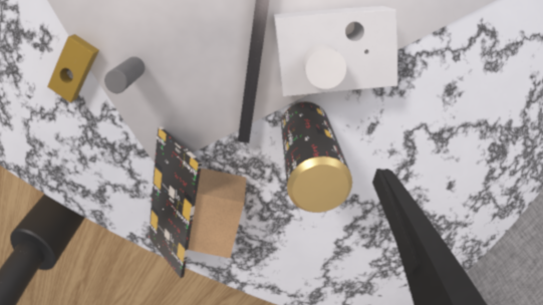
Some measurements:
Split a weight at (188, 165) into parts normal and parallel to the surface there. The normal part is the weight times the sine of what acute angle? approx. 44 degrees
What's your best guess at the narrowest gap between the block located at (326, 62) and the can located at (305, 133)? approx. 2.0 cm
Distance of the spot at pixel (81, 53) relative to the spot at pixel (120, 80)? approx. 7.6 cm
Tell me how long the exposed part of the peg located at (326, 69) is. approx. 2.6 cm
